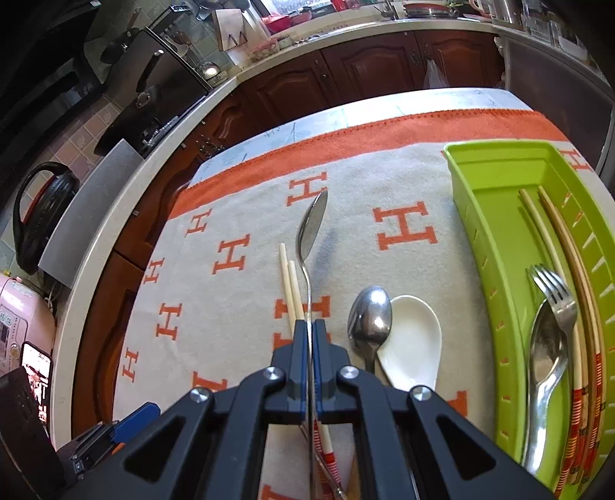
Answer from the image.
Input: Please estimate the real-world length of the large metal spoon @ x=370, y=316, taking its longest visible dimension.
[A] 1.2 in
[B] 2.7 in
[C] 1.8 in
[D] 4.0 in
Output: C
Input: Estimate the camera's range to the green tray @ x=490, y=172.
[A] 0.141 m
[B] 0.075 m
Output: A
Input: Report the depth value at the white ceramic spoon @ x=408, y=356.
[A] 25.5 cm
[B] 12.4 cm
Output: B
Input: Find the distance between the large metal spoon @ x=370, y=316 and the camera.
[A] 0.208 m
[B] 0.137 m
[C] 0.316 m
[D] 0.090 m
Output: B
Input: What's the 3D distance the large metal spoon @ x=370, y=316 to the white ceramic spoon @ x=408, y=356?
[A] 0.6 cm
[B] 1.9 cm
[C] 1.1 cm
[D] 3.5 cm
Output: D
